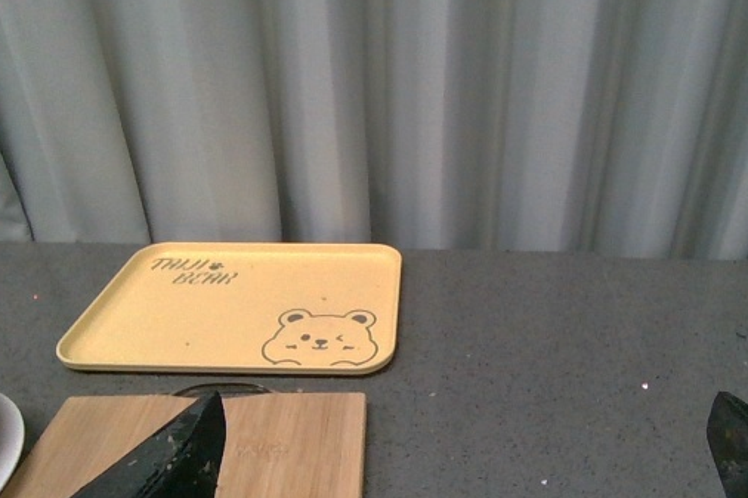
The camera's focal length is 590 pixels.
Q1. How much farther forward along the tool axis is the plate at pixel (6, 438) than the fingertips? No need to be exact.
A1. 0.23 metres

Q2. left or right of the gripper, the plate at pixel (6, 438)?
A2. left

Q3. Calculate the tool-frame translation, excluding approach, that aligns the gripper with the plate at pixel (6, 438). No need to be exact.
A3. 0.30 metres to the left, 0.24 metres down

